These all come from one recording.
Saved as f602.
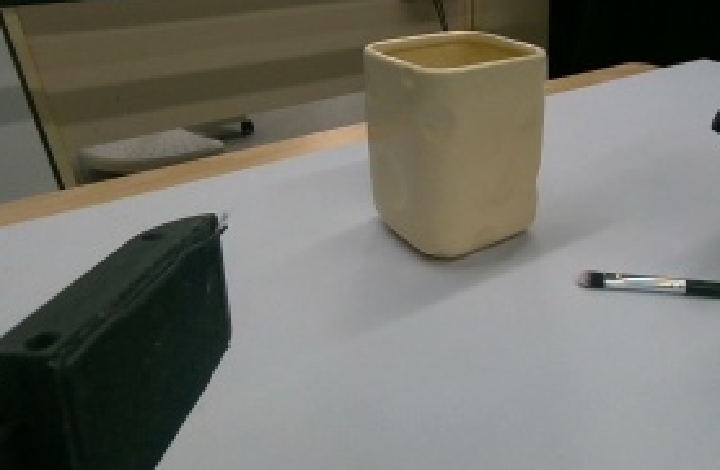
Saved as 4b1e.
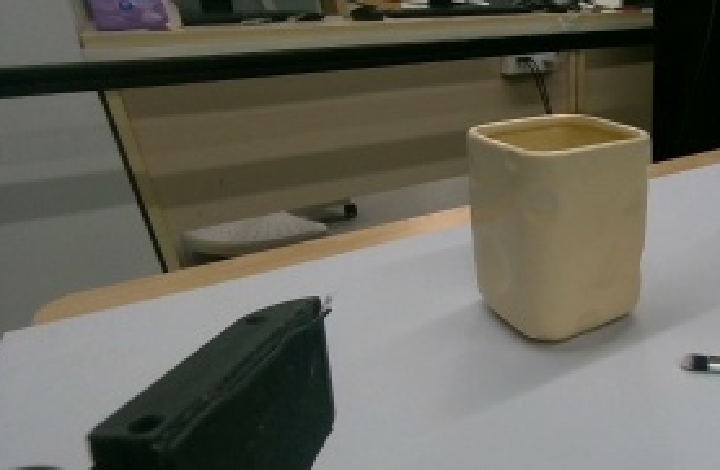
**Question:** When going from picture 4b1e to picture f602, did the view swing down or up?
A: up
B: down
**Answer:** B

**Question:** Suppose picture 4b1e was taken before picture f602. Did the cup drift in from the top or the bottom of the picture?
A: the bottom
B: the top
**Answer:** A

